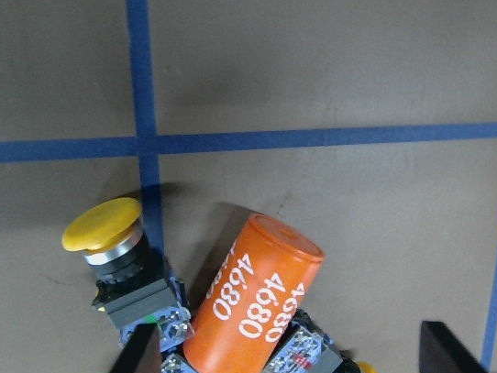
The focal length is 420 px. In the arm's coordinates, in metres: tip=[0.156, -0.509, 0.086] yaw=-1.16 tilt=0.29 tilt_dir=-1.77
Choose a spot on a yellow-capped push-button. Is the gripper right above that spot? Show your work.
Yellow-capped push-button: at (314, 362)
Spot straight below the gripper: (263, 273)
Gap right in the picture: about 0.032 m
Gap up in the picture: about -0.069 m
Picture right, in the arm's axes = (cos(yaw), sin(yaw)) = (cos(-1.16), sin(-1.16)) = (0.399, -0.917)
Picture up, in the arm's axes = (-sin(yaw), cos(yaw)) = (0.917, 0.399)
Move = gap right * picture right + gap up * picture up = 0.032 * (0.399, -0.917) + (-0.069) * (0.917, 0.399) = (-0.051, -0.057) m
New position = tip + move = (0.156, -0.509) + (-0.051, -0.057) = (0.105, -0.566) m
Length of the move = sqrt((-0.051)^2 + (-0.057)^2) = 0.076 m
Lined up (within 0.02 m)? 0.076 >= 0.02, so no
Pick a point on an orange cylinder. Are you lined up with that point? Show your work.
Orange cylinder: at (257, 316)
Spot straight below the gripper: (263, 273)
Gap right in the picture: about -0.003 m
Gap up in the picture: about -0.023 m
Picture right, in the arm's axes = (cos(yaw), sin(yaw)) = (cos(-1.16), sin(-1.16)) = (0.399, -0.917)
Picture up, in the arm's axes = (-sin(yaw), cos(yaw)) = (0.917, 0.399)
Move = gap right * picture right + gap up * picture up = -0.003 * (0.399, -0.917) + (-0.023) * (0.917, 0.399) = (-0.022, -0.006) m
New position = tip + move = (0.156, -0.509) + (-0.022, -0.006) = (0.134, -0.515) m
Length of the move = sqrt((-0.022)^2 + (-0.006)^2) = 0.023 m
Lined up (within 0.02 m)? 0.023 >= 0.02, so no
